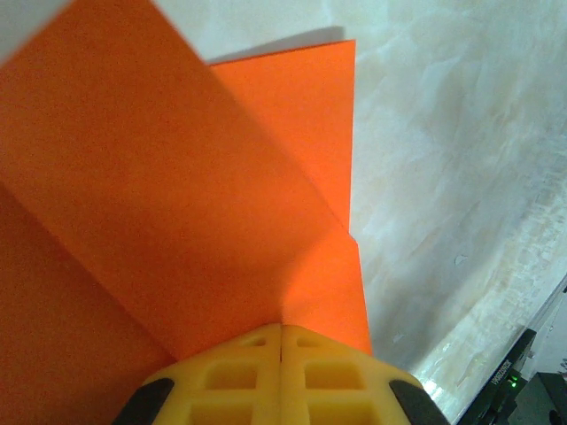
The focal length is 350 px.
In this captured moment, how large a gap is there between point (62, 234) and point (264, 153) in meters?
0.038

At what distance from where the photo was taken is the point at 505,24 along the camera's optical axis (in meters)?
0.120

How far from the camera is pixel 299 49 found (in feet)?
0.221

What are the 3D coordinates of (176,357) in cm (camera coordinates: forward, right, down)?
(7.4, -2.2, 3.0)

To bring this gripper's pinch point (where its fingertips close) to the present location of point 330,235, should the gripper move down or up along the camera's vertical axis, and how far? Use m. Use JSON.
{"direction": "up", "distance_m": 0.029}

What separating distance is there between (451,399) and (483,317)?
0.079 metres

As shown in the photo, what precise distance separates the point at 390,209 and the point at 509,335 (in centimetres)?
35.4

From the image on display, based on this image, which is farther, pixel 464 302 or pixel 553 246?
pixel 553 246

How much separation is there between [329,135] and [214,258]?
1.48 inches

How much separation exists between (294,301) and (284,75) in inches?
2.21

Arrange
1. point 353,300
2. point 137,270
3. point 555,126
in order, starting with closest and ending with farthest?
point 137,270, point 353,300, point 555,126

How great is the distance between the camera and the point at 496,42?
120 mm

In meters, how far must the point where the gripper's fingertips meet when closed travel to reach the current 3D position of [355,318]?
0.034

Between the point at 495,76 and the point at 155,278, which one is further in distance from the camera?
the point at 495,76

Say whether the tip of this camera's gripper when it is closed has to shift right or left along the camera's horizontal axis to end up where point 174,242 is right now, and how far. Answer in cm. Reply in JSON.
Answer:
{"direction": "left", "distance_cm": 2.0}

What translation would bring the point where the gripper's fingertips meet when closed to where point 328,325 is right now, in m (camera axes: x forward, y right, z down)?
(0.014, 0.015, 0.000)

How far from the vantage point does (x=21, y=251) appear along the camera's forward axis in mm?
49

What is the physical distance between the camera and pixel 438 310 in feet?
0.581

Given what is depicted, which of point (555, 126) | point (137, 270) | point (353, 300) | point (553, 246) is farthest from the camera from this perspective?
point (553, 246)

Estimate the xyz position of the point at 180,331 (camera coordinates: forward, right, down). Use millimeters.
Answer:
(72, -20, 24)

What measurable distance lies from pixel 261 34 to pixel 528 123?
0.169m

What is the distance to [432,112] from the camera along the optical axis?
10.8 cm

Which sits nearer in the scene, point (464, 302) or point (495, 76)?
point (495, 76)

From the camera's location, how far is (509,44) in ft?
0.419

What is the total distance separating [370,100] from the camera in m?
0.087

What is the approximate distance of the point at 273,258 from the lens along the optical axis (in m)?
0.082

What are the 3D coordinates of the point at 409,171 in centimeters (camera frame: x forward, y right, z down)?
(11.1, 4.2, -1.4)
